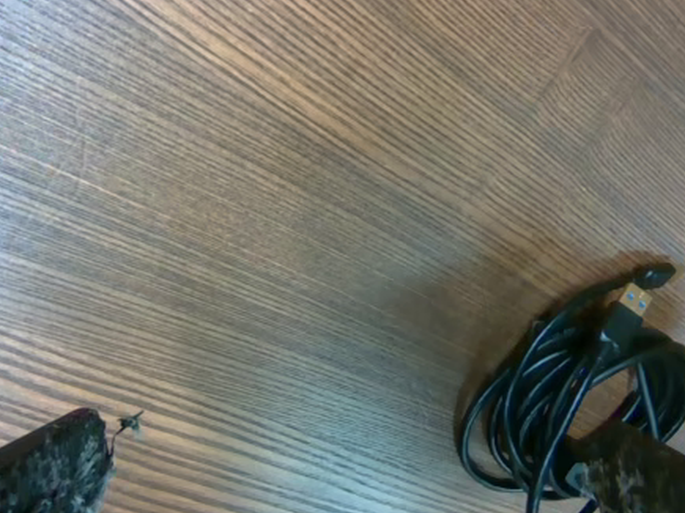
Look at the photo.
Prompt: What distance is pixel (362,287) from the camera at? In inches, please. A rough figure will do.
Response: Its depth is about 9 in.

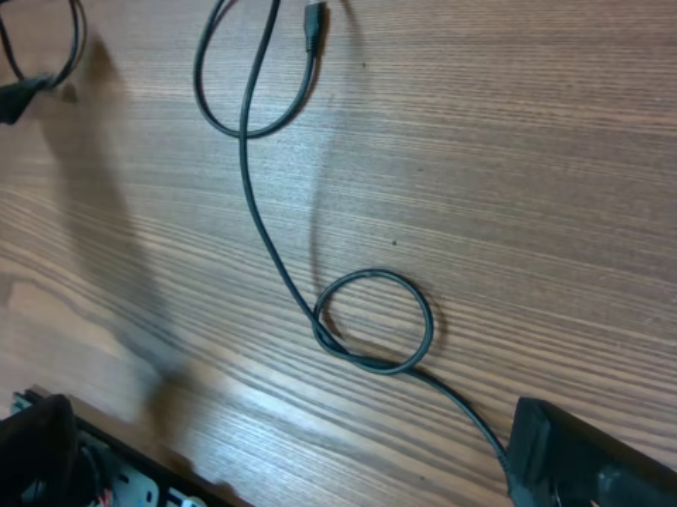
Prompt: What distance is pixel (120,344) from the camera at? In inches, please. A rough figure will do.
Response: Its depth is about 18 in.

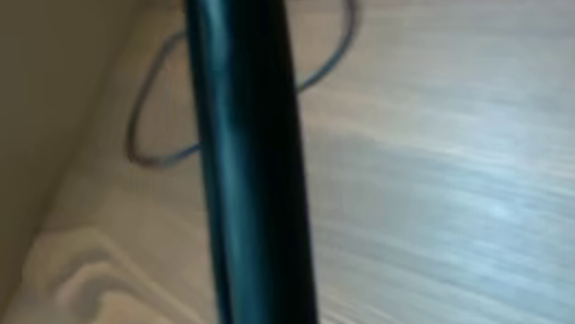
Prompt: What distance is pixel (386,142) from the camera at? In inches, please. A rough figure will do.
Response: Its depth is about 22 in.

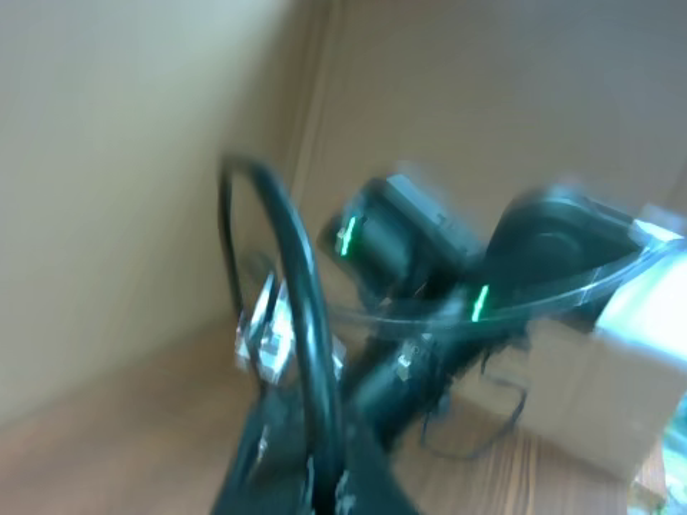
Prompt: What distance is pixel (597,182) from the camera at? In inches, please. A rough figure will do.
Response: Its depth is about 28 in.

